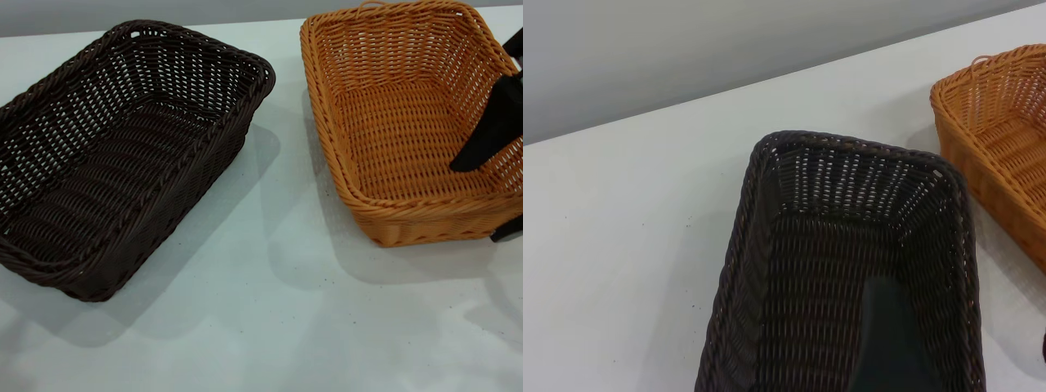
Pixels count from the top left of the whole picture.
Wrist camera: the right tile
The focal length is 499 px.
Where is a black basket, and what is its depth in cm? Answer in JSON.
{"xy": [841, 245], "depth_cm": 52.0}
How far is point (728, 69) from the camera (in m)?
0.75
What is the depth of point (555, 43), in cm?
60.5
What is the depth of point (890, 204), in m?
0.53
